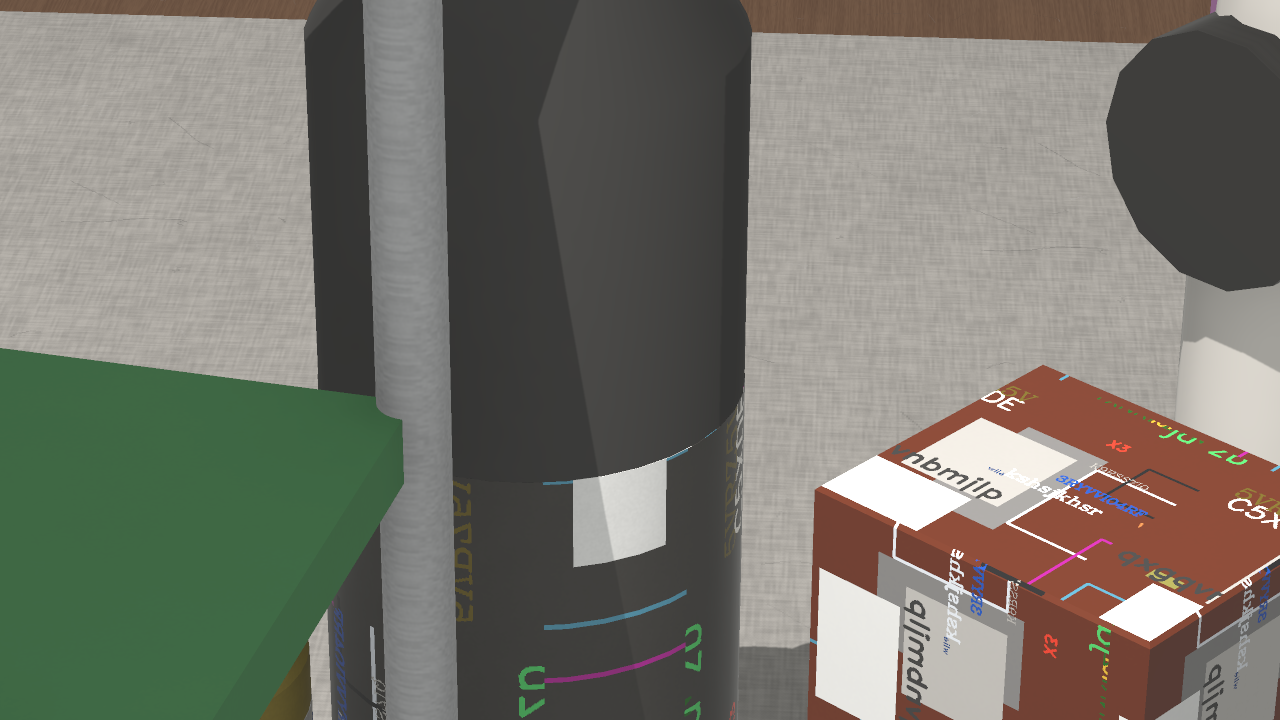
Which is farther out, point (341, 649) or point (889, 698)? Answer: Point (341, 649).
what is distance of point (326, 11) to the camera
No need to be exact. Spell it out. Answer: Seventy-two centimetres.
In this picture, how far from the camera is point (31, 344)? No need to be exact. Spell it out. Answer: One hundred eleven centimetres.
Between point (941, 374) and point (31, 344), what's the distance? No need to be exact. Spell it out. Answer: Twenty-seven centimetres.
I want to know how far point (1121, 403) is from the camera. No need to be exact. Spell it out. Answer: Sixty-seven centimetres.
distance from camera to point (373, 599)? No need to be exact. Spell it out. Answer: Seventy-six centimetres.
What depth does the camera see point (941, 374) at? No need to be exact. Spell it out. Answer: One hundred ten centimetres.
